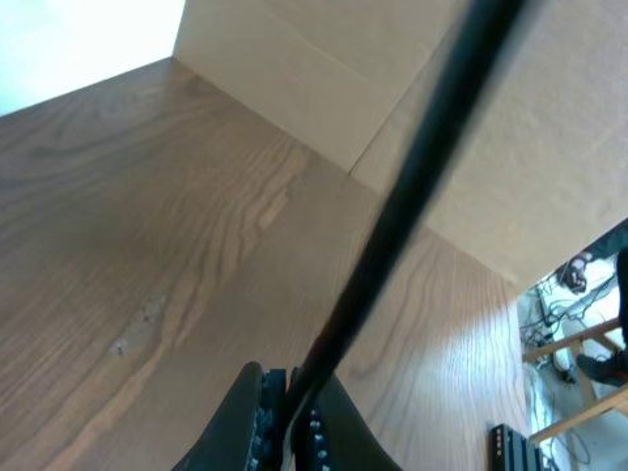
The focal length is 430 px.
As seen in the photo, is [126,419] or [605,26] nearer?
[126,419]

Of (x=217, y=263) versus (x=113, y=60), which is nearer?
(x=217, y=263)

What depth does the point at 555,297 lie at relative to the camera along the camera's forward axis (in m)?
2.824

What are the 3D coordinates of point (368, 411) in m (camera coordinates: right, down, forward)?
(0.061, 0.198, 0.482)

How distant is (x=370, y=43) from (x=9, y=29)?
490mm

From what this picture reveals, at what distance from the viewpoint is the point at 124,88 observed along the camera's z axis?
2.166 ft

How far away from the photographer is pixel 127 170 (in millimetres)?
546

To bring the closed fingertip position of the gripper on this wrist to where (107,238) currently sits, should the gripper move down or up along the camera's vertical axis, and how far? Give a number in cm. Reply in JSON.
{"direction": "up", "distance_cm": 3.0}

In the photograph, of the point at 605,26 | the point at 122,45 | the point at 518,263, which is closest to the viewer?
the point at 605,26

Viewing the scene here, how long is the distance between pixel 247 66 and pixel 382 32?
0.805 ft

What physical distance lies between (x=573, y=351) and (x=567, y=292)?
1145 millimetres

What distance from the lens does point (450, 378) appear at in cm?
58.3

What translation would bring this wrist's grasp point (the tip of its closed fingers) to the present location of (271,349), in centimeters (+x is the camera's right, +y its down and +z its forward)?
(-4.1, 9.4, 37.8)

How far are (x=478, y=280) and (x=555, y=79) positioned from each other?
350mm

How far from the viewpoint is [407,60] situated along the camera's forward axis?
2.213ft

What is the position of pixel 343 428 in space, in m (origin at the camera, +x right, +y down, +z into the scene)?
(0.004, 0.029, 0.065)

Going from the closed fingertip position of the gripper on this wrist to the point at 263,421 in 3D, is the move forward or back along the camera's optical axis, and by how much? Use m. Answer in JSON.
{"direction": "back", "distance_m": 0.020}

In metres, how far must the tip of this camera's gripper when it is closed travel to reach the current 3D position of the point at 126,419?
0.325

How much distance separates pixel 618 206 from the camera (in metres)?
0.703

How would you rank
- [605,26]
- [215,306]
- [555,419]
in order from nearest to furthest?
[215,306] → [605,26] → [555,419]

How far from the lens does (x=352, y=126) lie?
2.507ft

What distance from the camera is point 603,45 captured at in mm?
590

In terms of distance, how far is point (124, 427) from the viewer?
349mm

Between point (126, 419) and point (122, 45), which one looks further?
point (122, 45)

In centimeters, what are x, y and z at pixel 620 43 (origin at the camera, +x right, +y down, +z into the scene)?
(40.6, -25.4, 58.4)

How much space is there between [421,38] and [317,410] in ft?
2.245

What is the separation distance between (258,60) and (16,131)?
40.9 centimetres
